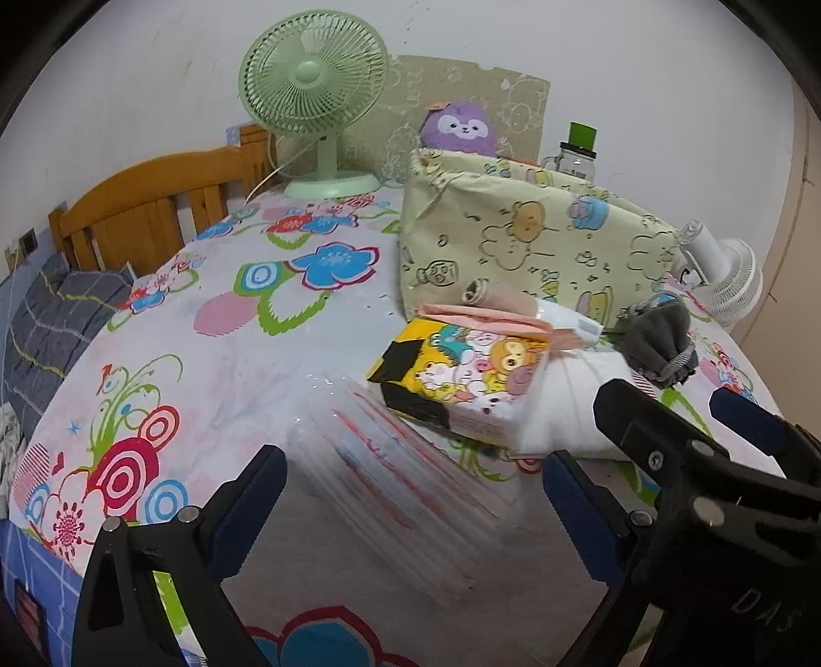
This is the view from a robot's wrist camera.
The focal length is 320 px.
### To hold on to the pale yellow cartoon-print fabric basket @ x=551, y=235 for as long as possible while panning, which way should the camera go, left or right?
Right

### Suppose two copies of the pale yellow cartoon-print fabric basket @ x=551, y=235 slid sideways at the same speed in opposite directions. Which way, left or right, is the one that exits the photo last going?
Left

